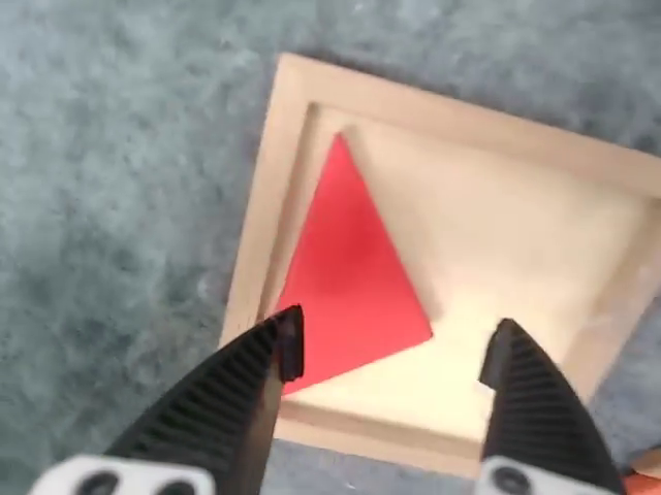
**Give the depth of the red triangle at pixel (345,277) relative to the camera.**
The distance between the lens and the red triangle at pixel (345,277) is 5.7 inches.

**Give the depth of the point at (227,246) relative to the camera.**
The distance between the lens and the point at (227,246) is 5.8 inches.

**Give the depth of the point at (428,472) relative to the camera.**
The distance between the lens and the point at (428,472) is 7.1 inches.

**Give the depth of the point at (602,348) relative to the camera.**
The distance between the lens and the point at (602,348) is 6.0 inches.

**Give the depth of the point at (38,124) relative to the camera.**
The distance between the lens and the point at (38,124) is 5.4 inches.

